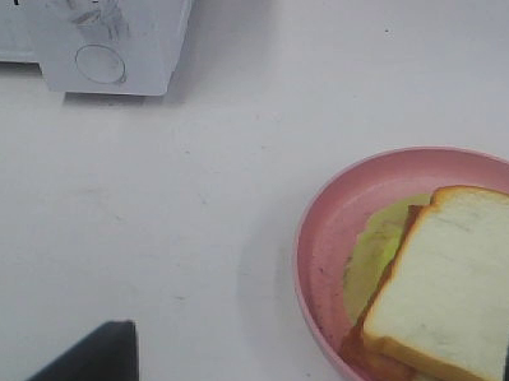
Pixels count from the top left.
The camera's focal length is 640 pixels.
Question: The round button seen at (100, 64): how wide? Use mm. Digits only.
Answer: 35

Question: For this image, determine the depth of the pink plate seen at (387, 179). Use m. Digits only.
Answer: 0.461

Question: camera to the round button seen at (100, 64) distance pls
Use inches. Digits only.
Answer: 19.1

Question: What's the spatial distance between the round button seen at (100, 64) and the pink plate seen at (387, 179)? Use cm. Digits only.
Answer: 23.4

